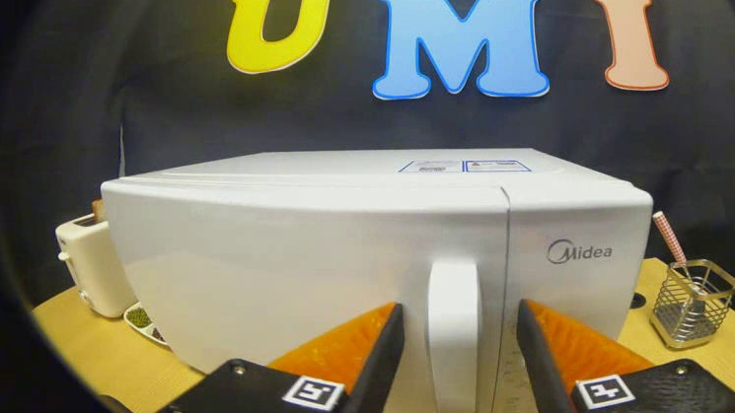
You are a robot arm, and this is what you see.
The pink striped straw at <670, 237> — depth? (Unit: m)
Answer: ~0.246 m
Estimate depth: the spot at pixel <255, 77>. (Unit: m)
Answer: ~0.654 m
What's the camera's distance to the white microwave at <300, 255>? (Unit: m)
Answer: ~0.158 m
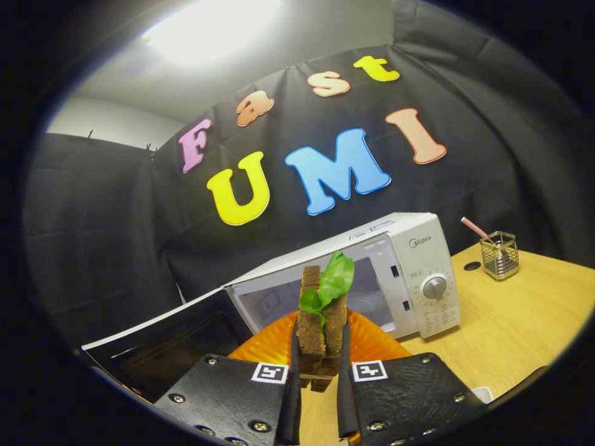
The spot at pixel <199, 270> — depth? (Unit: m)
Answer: ~0.915 m
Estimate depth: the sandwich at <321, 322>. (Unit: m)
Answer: ~0.105 m
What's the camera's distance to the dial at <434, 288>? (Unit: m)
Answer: ~0.226 m
